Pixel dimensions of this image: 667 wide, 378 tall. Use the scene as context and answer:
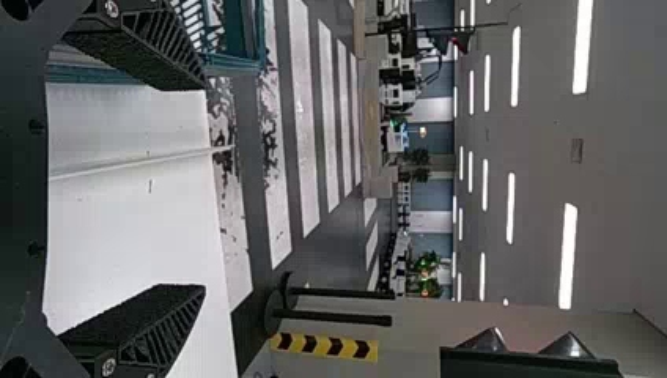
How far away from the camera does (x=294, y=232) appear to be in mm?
3035

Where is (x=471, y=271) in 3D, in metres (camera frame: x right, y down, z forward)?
(3.971, 2.438, 9.829)

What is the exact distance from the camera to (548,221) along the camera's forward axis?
4.315m

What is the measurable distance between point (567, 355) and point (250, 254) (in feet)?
5.829

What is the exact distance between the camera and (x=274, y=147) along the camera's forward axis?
261.9 centimetres

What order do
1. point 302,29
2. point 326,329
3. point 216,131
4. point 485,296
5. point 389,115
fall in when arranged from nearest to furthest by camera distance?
point 216,131
point 326,329
point 302,29
point 485,296
point 389,115

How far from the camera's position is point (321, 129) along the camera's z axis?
3.913 m

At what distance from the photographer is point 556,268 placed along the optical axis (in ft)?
13.322

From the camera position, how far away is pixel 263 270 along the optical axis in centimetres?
242.5

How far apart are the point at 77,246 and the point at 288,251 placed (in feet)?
8.536

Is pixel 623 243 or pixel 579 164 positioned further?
pixel 579 164

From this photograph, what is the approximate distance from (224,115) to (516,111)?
17.427ft

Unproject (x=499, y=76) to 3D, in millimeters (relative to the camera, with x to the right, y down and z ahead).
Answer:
(3298, -2211, 6749)

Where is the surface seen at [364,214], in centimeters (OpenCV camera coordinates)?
(60.7, 55.0, 682.3)

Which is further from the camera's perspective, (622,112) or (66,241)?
(622,112)

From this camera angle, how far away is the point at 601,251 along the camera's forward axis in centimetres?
306.8

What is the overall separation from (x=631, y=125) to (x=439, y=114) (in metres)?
11.181

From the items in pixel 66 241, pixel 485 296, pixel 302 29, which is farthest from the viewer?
pixel 485 296

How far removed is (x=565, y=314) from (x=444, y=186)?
11486mm

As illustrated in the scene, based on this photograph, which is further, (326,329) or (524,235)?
(524,235)

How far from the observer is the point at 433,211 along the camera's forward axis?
1399.8 centimetres

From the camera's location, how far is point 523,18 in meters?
5.279

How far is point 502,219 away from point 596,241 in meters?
3.570
